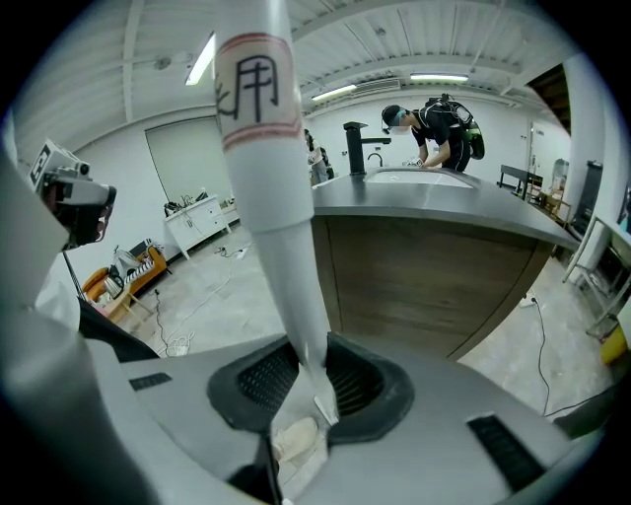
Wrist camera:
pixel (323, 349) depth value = 9 centimetres
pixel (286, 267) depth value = 6 centimetres
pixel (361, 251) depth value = 26 centimetres
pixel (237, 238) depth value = 231 centimetres
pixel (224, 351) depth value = 79 centimetres
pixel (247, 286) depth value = 129 centimetres
